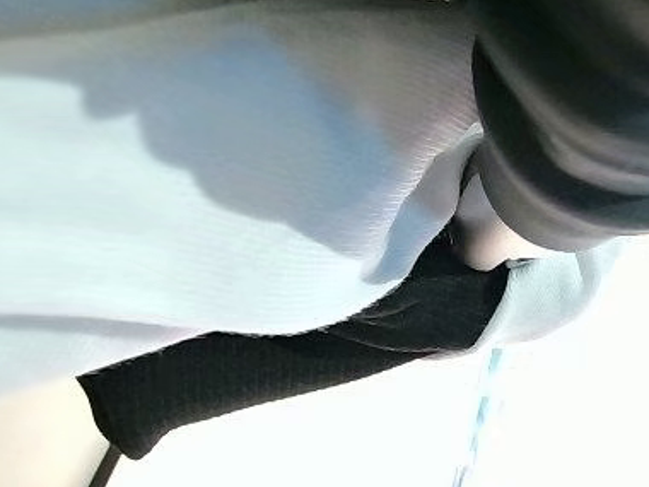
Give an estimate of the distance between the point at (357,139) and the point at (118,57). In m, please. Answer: 0.033
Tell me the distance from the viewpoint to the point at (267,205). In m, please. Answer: 0.079
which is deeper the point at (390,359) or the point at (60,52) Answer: point at (390,359)
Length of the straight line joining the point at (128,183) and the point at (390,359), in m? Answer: 0.063
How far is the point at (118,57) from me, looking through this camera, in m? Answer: 0.077
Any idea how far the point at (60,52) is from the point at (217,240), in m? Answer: 0.031
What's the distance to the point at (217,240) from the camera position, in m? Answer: 0.081
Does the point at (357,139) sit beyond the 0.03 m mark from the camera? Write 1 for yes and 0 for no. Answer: 1
